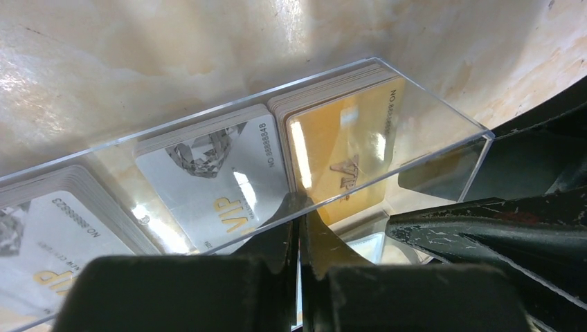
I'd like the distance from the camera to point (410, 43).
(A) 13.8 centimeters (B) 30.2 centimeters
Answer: (A)
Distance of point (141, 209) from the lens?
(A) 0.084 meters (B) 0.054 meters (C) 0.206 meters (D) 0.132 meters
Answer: (D)
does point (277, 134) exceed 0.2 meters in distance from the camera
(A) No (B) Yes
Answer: (A)
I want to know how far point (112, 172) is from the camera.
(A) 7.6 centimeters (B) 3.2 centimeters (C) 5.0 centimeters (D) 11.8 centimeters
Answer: (D)
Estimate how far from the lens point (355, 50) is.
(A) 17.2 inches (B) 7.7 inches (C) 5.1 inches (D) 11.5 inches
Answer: (C)
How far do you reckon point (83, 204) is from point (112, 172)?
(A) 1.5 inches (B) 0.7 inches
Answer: (B)
